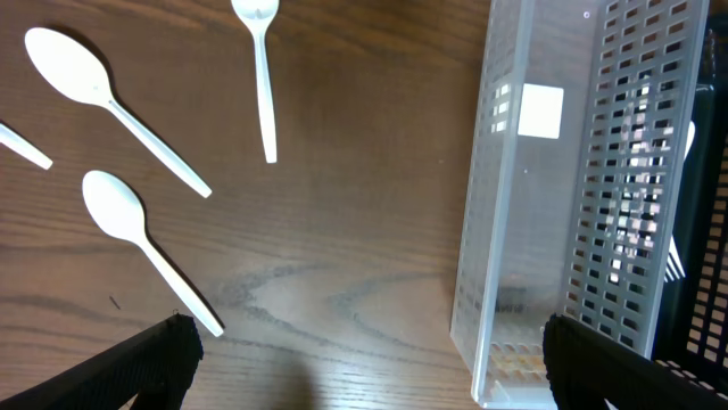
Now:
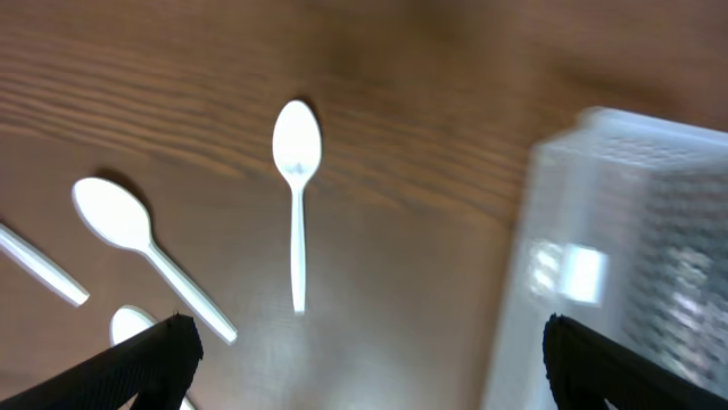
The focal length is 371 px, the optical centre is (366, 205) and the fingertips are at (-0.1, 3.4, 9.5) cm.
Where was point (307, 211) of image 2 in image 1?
[270, 61]
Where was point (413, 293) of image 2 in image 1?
[382, 138]
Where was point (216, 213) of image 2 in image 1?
[177, 67]
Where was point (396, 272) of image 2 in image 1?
[363, 118]
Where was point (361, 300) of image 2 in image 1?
[331, 146]
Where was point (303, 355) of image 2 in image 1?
[278, 204]
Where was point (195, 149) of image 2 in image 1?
[148, 2]
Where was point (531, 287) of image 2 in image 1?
[493, 128]
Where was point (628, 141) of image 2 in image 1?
out of view
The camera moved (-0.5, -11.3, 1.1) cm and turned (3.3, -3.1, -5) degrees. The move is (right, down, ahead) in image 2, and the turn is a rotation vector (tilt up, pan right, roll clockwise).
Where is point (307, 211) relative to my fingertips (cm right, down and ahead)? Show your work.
Match in image 1: (270, 61)
Lens distortion: small
Without the rotation = (270, 61) rotated by (-3.3, 3.1, 5) degrees = (304, 80)
Disparity in y = 80 - 211 = -131 px
Pixels from centre = 80 - 205 = -125 px
Depth = (focal length * move down - pixels from centre * move ahead) / disparity = (371 * (-11.3) - (-125) * 1.1) / (-131) = (-4192.3 - (-137.5)) / (-131) = -4054.8 / (-131) = 31.0 cm
Right of the camera = (x - centre x) * depth / focal length = (307 - 366) * 31.0 / 371 = -4.9 cm
Down from the camera = (y - centre y) * depth / focal length = (211 - 205) * 31.0 / 371 = 0.5 cm
From the fingertips = (right, down, depth) - fingertips = (-4.9, 0.5, 31.0) - (-0.1, 3.4, 9.5) = (-4.8, -2.9, 21.5) cm
Would the fingertips close on that exact spot? no
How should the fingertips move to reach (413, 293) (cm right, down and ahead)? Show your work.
Match in image 1: (382, 138)
Lens distortion: small
Without the rotation = (382, 138) rotated by (-3.3, 3.1, 5) degrees = (407, 162)
Disparity in y = 162 - 293 = -131 px
Pixels from centre = 162 - 205 = -43 px
Depth = (focal length * move down - pixels from centre * move ahead) / disparity = (371 * (-11.3) - (-43) * 1.1) / (-131) = (-4192.3 - (-47.3)) / (-131) = -4145 / (-131) = 31.6 cm
Right of the camera = (x - centre x) * depth / focal length = (413 - 366) * 31.6 / 371 = 4.0 cm
Down from the camera = (y - centre y) * depth / focal length = (293 - 205) * 31.6 / 371 = 7.5 cm
From the fingertips = (right, down, depth) - fingertips = (4.0, 7.5, 31.6) - (-0.1, 3.4, 9.5) = (4.1, 4.1, 22.1) cm
Would the fingertips close on that exact spot? no
